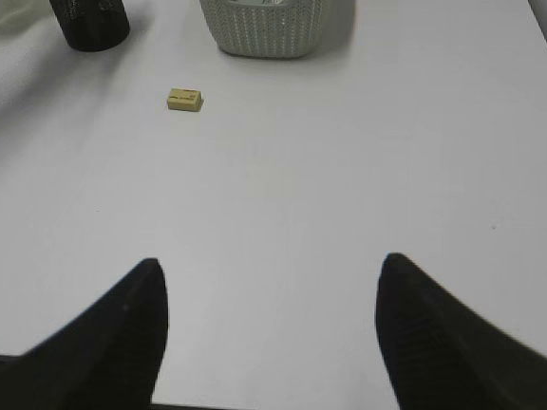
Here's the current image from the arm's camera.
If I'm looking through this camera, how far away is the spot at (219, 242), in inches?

15.0 inches

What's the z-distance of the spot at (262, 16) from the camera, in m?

0.479 meters

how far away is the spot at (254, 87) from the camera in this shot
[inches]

19.8 inches

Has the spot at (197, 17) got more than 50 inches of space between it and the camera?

no

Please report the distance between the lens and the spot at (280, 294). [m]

0.351 meters

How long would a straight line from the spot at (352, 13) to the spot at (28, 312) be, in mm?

483 millimeters

